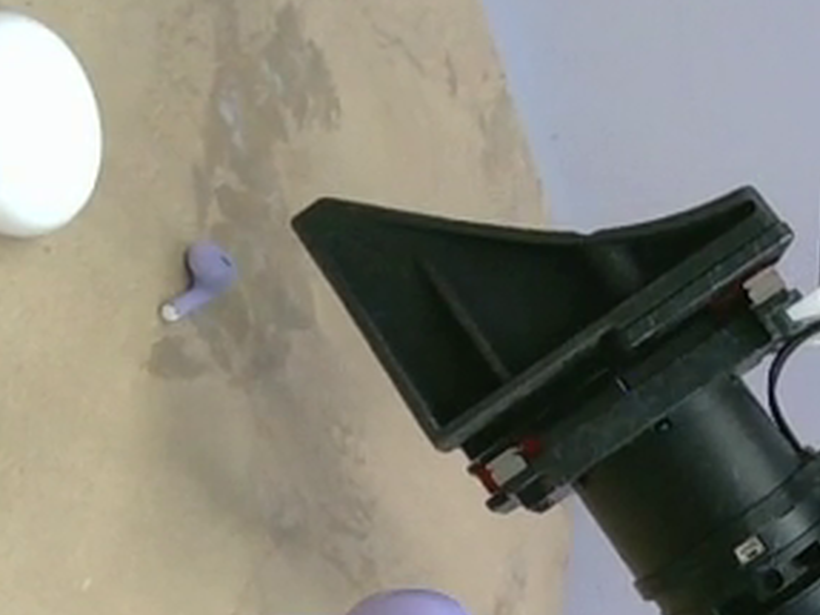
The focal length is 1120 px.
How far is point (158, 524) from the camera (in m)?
0.34
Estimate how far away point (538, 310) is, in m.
0.29
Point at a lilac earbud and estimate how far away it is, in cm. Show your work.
Position in the image: (212, 264)
Endpoints: (187, 315), (218, 247)
Span in pixels = √((218 − 187)² + (315 − 247)²) = 75 px
Actual span ≈ 2.5 cm
Distance from the camera = focal length × actual span ÷ span in pixels = 1120 × 2.5 ÷ 75 = 37.3 cm
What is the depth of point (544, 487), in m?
0.29
